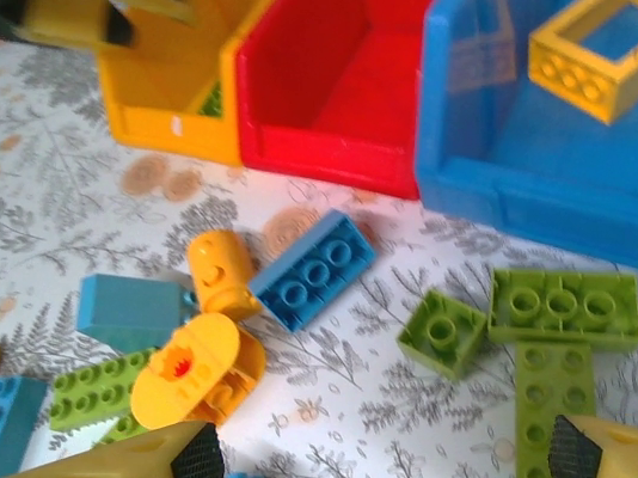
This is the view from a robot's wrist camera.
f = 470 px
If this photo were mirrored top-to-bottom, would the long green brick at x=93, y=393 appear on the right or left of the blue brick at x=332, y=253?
Left

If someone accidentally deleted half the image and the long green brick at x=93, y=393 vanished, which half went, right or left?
Left

